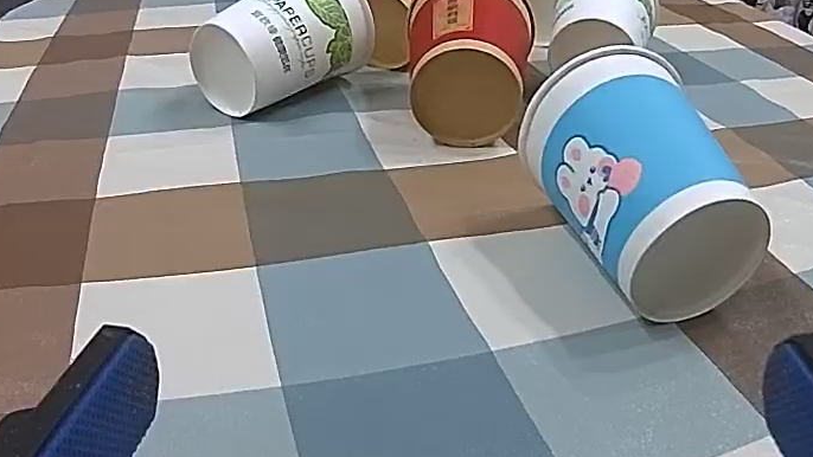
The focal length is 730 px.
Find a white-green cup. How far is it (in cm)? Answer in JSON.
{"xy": [281, 50], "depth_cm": 36.2}
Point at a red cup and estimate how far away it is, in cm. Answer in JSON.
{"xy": [471, 66], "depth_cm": 33.4}
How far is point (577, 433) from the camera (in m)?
0.188
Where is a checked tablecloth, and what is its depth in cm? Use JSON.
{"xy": [359, 397], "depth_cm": 19.8}
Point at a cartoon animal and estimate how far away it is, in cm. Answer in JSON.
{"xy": [587, 185], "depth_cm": 24.3}
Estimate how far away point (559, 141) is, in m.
0.259
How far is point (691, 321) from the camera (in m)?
0.236
